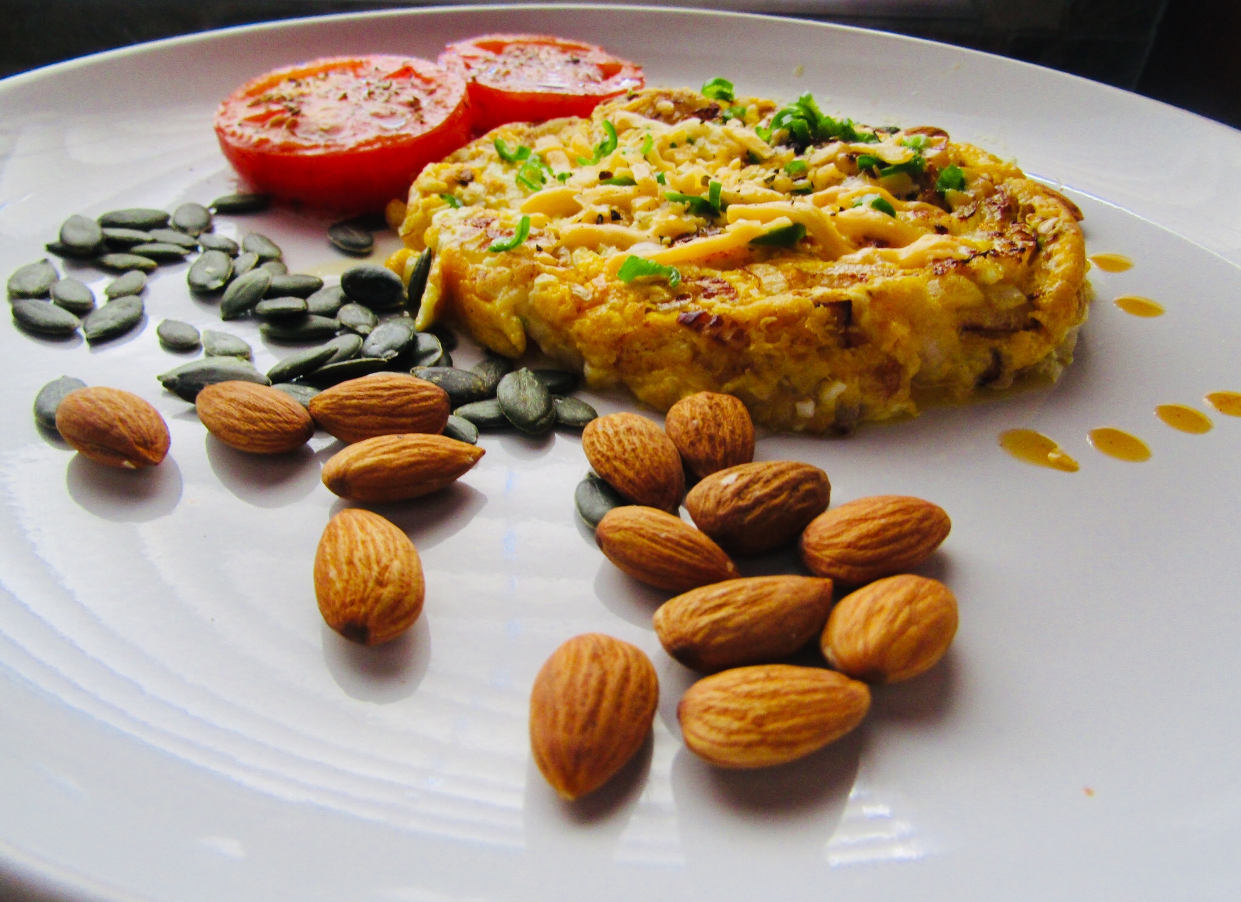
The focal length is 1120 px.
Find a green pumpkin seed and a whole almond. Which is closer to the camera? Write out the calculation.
Green pumpkin seed: pixel (209, 375), depth ≈ 18.1 cm
Whole almond: pixel (768, 713), depth ≈ 12.9 cm
Depths: 12.9 < 18.1
Closer to the camera: whole almond
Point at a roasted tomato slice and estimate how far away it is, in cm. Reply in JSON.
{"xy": [343, 128], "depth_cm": 23.6}
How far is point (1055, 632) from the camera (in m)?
0.152
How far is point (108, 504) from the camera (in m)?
0.164
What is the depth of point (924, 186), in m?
0.204
